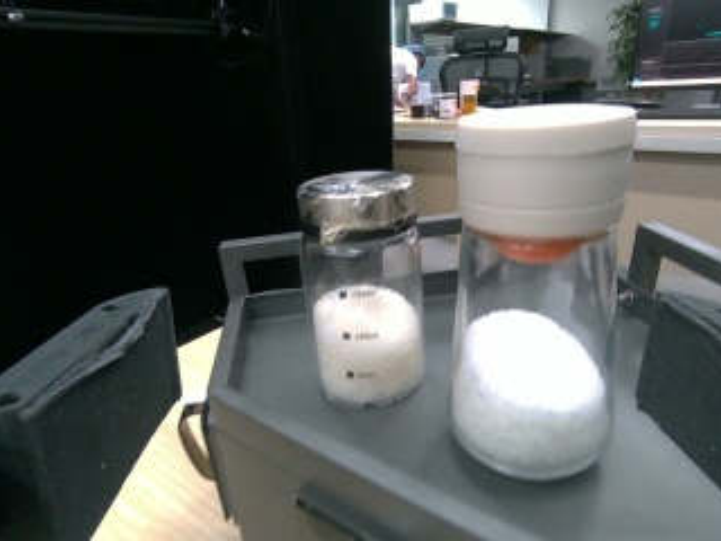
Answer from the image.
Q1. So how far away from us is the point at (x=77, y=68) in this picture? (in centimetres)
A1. 105.7 centimetres

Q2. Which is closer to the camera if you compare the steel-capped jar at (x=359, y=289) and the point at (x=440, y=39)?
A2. The steel-capped jar at (x=359, y=289)

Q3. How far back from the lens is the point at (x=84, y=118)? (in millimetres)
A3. 1076 millimetres

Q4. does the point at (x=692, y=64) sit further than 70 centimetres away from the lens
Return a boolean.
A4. True

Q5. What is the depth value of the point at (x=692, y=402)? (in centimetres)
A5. 8.4 centimetres

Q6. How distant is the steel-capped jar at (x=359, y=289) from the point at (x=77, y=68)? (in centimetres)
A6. 112.7 centimetres

